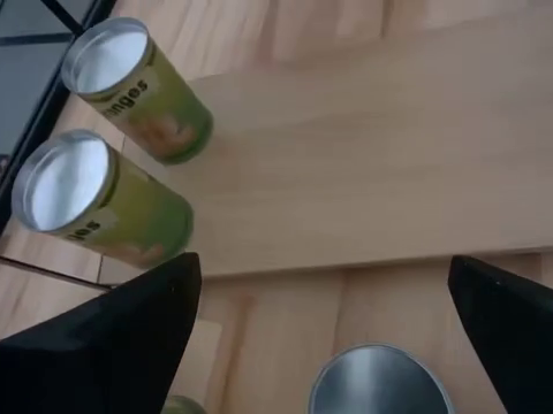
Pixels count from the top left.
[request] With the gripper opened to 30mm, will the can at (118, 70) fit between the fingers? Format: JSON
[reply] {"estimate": false}
